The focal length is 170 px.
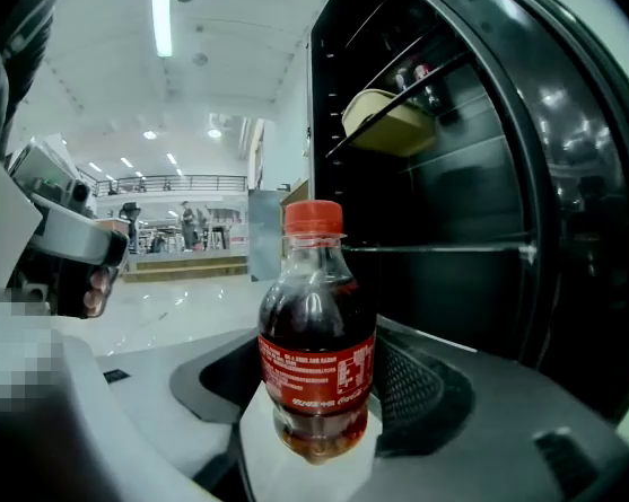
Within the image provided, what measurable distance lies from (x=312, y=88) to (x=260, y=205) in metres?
1.230

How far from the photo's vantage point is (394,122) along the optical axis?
0.213 metres

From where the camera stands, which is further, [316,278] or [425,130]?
[425,130]

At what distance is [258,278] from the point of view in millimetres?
1484

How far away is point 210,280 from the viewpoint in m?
1.592

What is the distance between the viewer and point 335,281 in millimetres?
71

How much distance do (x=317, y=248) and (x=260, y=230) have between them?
1.498m

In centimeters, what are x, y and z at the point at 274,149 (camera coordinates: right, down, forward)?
(-70.1, -177.1, 265.6)

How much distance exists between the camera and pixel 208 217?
2.584 m

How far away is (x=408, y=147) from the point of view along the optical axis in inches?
10.97

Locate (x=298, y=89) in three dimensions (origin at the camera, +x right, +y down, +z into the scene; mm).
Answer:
(-227, -2159, 1737)

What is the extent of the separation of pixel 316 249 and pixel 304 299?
21 mm

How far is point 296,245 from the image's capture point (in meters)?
0.072

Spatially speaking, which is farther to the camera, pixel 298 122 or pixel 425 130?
pixel 298 122

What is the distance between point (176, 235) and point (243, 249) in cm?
368.9

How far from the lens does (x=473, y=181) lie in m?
0.282

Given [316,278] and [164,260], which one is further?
[164,260]
